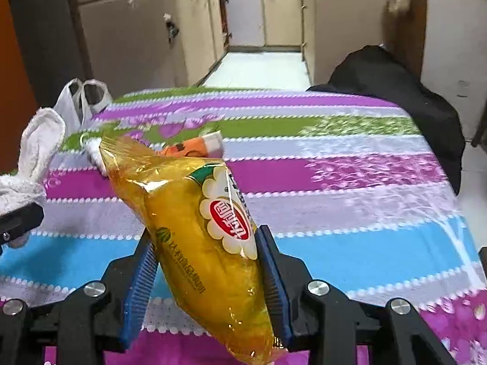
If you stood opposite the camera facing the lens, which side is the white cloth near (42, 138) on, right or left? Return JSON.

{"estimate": "right"}

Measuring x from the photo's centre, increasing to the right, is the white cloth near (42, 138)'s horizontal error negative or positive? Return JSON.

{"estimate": "negative"}

